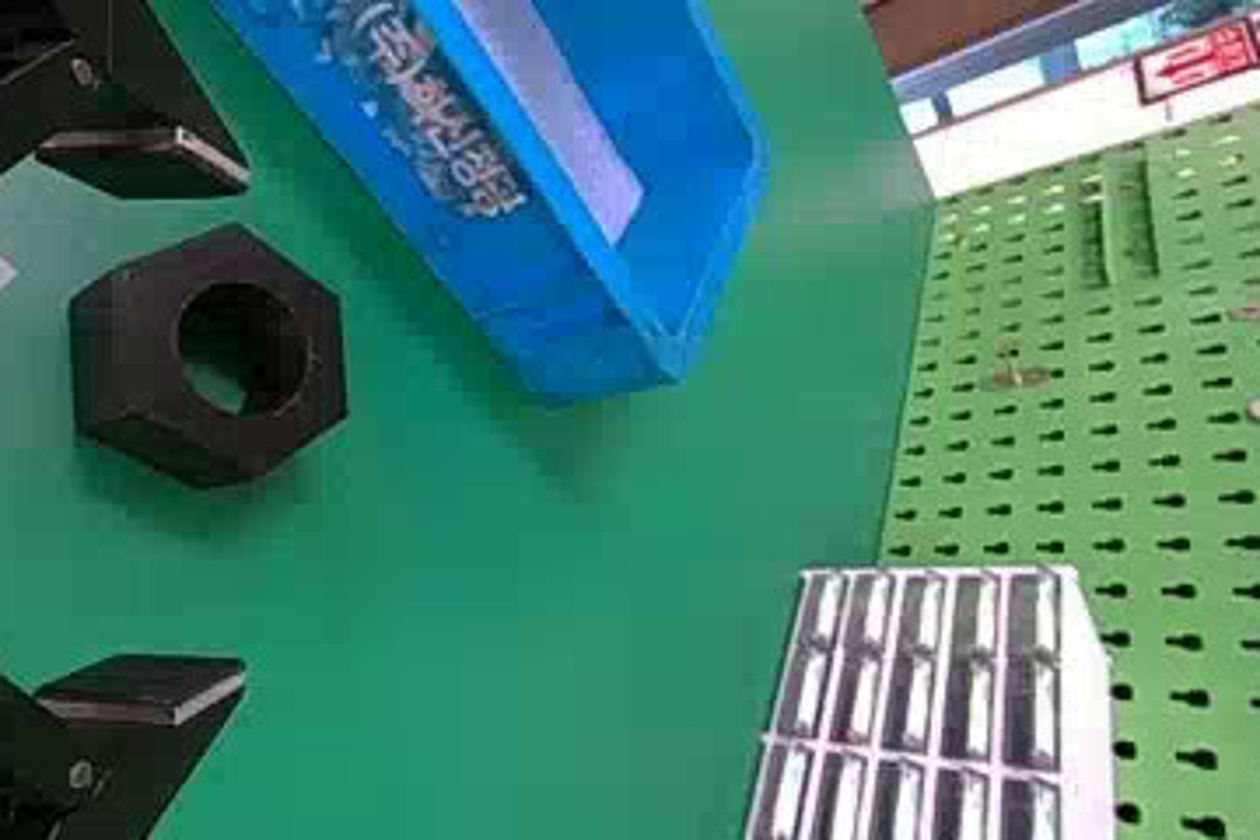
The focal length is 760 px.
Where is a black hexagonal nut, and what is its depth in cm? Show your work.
Location: (218, 288)
Edges: (199, 238), (216, 486)
Apparent size = √((216 − 199)² + (486 − 238)²) = 249 px
Actual size ≈ 9.2 cm
Distance from the camera = focal length × actual size / apparent size = 760 × 9.2 / 249 = 28.1 cm
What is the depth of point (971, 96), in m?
4.323
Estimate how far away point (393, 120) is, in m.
0.359
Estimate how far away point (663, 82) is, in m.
0.510
